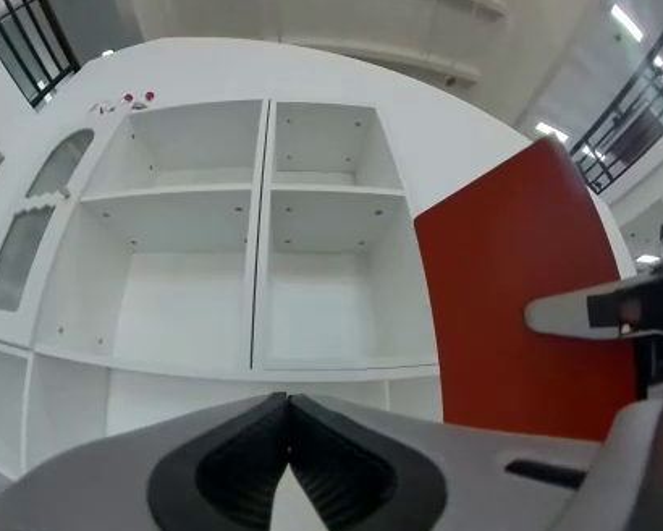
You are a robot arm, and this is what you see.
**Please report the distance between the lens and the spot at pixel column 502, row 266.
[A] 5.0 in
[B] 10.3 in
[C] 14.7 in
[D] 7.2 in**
D

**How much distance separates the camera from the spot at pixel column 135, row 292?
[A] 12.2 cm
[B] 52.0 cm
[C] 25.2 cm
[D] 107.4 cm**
B

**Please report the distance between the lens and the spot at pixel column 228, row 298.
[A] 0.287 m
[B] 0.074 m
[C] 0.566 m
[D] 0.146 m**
C

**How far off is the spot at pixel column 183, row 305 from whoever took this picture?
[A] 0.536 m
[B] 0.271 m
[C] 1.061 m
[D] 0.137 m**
A

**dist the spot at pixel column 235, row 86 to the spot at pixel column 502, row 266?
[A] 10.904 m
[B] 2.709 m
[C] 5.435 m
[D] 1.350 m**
D

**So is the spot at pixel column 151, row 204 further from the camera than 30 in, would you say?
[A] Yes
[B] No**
B

